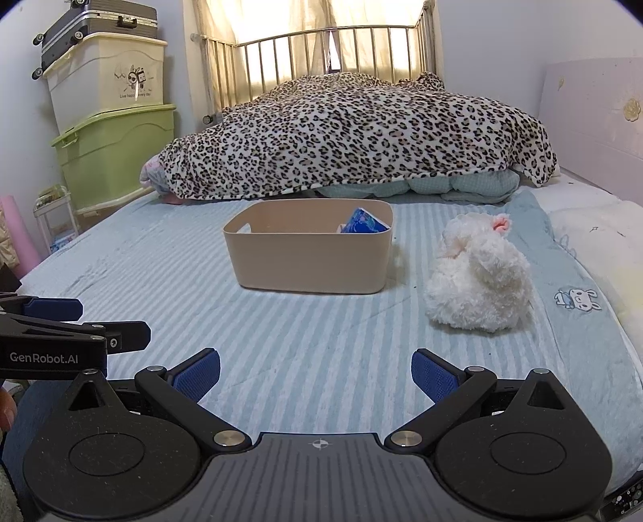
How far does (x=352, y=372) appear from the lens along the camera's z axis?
14.32 inches

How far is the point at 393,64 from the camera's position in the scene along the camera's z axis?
167.1cm

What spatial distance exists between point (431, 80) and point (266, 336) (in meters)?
1.523

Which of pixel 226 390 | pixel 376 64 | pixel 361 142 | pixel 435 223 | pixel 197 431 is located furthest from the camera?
pixel 376 64

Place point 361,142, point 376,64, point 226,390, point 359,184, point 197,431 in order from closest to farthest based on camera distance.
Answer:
point 197,431
point 226,390
point 361,142
point 359,184
point 376,64

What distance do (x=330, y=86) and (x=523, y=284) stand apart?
145.0cm

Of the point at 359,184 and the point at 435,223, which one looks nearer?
the point at 435,223

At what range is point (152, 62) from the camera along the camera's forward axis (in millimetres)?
1126

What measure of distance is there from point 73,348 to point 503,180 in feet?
3.451

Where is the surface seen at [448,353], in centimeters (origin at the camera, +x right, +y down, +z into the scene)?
(17.0, 9.6, 36.9)

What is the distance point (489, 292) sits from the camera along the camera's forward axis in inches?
14.13

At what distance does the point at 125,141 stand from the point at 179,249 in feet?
3.071

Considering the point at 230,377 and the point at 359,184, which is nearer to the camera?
the point at 230,377

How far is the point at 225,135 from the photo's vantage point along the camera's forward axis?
99.5 centimetres

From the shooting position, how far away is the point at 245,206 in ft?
3.163

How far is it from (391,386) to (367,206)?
0.389m

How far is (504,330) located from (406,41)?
2143 millimetres

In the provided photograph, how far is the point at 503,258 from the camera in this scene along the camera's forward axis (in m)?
0.330

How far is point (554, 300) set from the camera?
41.7 cm

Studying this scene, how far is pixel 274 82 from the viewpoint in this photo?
1892 mm

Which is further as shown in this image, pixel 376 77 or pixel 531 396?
pixel 376 77

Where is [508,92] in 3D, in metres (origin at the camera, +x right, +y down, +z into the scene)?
(0.973, -0.982, 1.101)

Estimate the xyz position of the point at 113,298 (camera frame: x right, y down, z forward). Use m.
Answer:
(-0.449, 0.037, 0.538)
